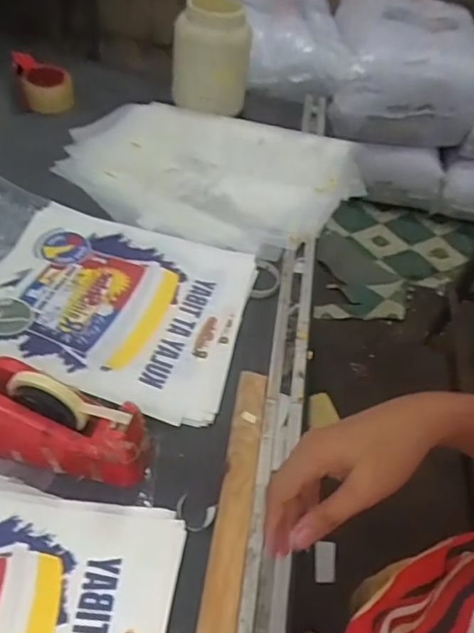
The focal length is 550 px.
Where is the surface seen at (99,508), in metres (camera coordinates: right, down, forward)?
(-0.156, 0.217, 0.614)

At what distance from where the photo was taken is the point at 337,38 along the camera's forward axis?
2.101 metres

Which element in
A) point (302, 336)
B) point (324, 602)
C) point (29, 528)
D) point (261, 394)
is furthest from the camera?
point (324, 602)

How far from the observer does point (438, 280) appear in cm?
213.0

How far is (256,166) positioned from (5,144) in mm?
612

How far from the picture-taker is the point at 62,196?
3.683 feet

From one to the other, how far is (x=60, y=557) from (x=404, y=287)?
179.0 cm

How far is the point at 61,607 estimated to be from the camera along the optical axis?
53.5 cm

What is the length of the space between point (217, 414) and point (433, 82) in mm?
1757

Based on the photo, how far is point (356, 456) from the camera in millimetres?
388

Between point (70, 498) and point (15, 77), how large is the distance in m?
1.115

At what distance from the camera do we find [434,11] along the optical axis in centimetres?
219.6

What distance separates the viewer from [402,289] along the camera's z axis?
210.8 cm

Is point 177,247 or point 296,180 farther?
point 296,180

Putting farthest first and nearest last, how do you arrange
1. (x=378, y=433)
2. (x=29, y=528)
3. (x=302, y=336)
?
1. (x=302, y=336)
2. (x=29, y=528)
3. (x=378, y=433)

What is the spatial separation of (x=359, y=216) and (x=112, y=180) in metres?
1.548

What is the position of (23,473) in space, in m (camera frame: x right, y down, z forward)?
(-0.254, 0.186, 0.647)

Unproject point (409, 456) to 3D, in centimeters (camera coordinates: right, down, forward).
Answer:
(12.3, 10.0, 38.9)

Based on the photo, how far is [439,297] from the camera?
2050mm

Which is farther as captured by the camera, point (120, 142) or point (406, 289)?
point (406, 289)

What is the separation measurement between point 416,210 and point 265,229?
1636mm

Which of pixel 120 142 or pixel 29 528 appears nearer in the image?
pixel 29 528

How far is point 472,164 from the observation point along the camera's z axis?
2.212 metres
